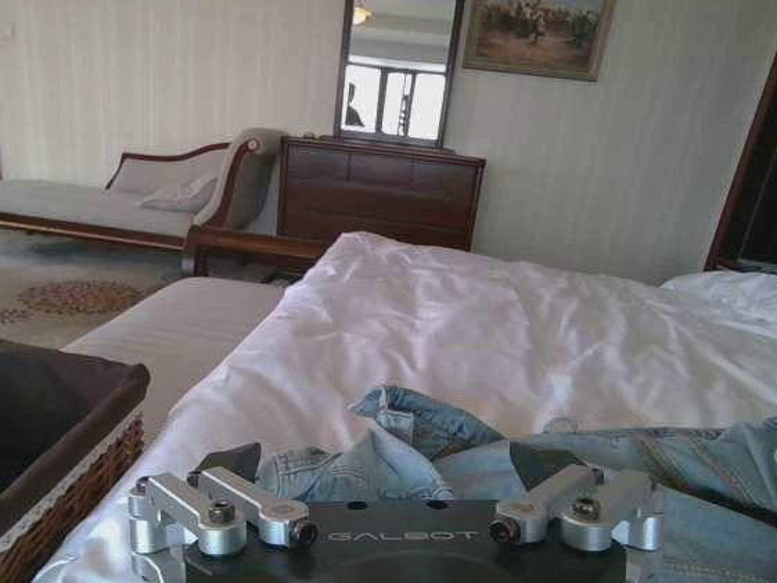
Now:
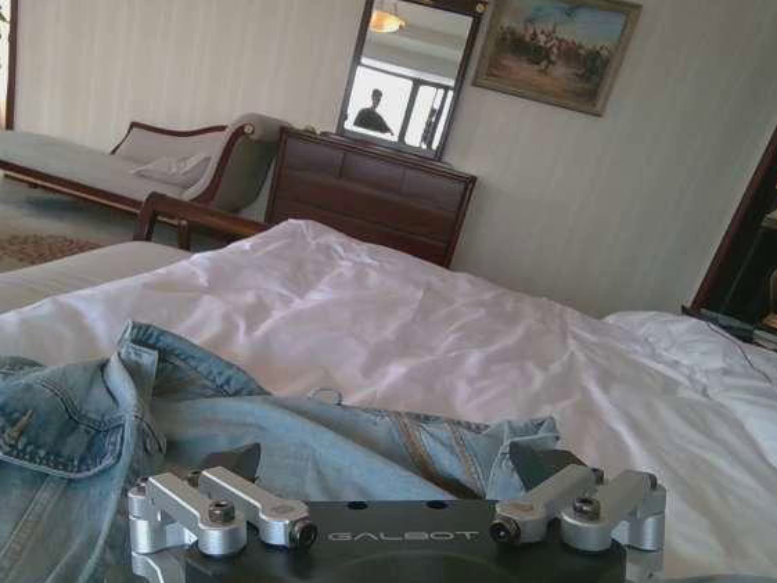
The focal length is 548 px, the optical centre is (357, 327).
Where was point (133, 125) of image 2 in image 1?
[124, 156]
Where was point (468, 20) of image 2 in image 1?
[450, 2]
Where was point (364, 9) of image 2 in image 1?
[346, 5]
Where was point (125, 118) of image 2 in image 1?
[114, 150]
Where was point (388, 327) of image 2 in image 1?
[517, 335]
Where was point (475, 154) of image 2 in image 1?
[475, 137]
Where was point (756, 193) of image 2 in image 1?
[759, 137]
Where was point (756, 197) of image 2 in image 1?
[759, 141]
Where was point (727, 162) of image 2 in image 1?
[726, 109]
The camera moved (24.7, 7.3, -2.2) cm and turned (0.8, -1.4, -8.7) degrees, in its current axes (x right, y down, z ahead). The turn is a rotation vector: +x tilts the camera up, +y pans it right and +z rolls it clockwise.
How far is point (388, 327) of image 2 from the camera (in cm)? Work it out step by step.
In image 1: (517, 335)
Lens distortion: small
Corrected for the turn = (517, 335) rotated by (-0.8, 1.4, 8.7) degrees = (528, 368)
Parallax in x = 528 - 388 = 140 px
Pixels from centre = 528 - 357 = 171 px
Depth = (focal length · move right - pixels from centre · move ahead) / parallax = (548 · 24.7 - 171 · (-2.2)) / 140 = (13535.6 - (-376.2)) / 140 = 13911.8 / 140 = 99.4 cm
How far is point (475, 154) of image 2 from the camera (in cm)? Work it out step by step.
In image 1: (475, 137)
Lens distortion: small
Corrected for the turn = (475, 137) rotated by (-0.8, 1.4, 8.7) degrees = (515, 165)
Parallax in x = 515 - 475 = 40 px
Pixels from centre = 515 - 357 = 158 px
Depth = (focal length · move right - pixels from centre · move ahead) / parallax = (548 · 24.7 - 158 · (-2.2)) / 40 = (13535.6 - (-347.6)) / 40 = 13883.2 / 40 = 347.1 cm
